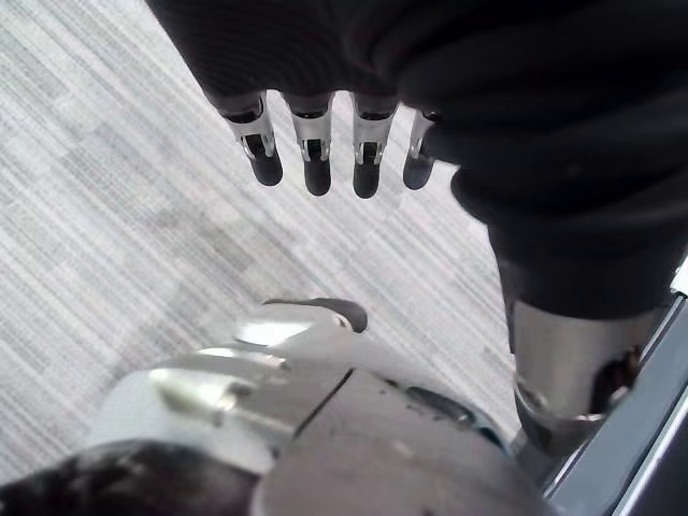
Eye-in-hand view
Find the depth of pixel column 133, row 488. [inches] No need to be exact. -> Pixel column 133, row 488 has a depth from the camera of 4 inches.
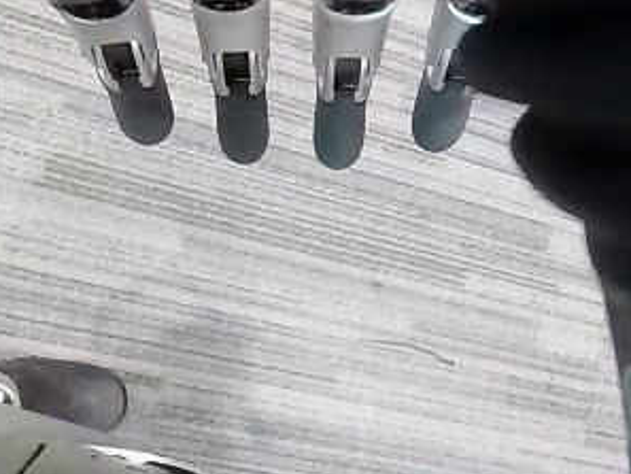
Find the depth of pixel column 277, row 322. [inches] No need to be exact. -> Pixel column 277, row 322 has a depth from the camera of 23 inches.
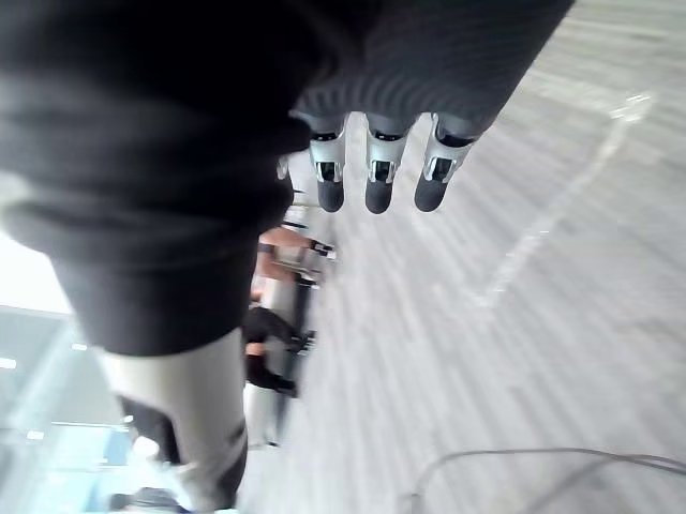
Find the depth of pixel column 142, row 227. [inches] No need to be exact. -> Pixel column 142, row 227 has a depth from the camera of 3 inches.
